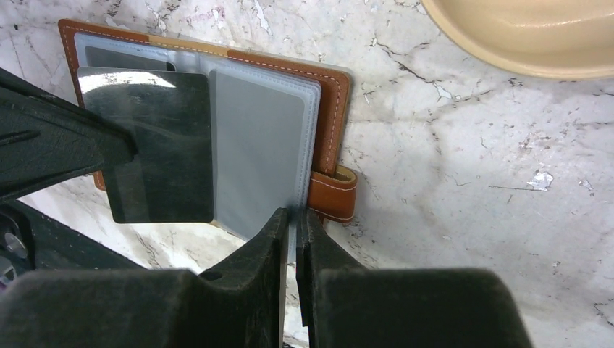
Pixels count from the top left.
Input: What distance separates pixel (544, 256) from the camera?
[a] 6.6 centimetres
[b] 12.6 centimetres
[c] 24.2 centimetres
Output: b
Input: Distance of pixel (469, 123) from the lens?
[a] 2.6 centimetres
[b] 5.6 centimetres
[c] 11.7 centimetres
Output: c
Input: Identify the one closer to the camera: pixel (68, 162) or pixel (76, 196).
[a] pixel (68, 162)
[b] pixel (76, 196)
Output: a
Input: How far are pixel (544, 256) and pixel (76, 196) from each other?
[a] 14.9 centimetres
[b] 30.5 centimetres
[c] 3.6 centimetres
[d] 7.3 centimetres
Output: b
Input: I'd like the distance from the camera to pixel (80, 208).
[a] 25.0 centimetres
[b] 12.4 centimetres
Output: a
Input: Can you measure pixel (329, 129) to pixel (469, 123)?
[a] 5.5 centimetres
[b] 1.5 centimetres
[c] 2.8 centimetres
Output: a
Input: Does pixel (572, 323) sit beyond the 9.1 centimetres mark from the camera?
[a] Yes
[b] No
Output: a
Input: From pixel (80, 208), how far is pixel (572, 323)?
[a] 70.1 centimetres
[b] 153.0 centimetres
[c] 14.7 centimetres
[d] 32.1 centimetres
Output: d
